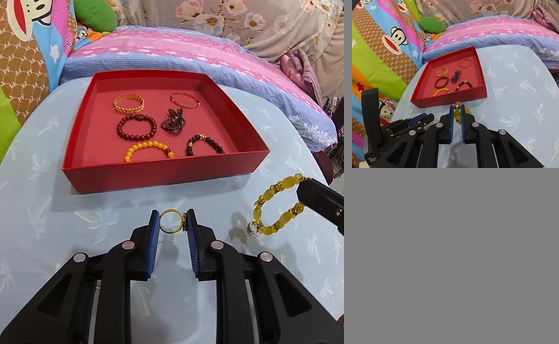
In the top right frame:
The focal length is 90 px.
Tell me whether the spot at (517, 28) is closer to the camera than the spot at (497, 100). no
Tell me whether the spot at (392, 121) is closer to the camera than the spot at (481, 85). no
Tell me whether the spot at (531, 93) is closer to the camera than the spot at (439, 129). no
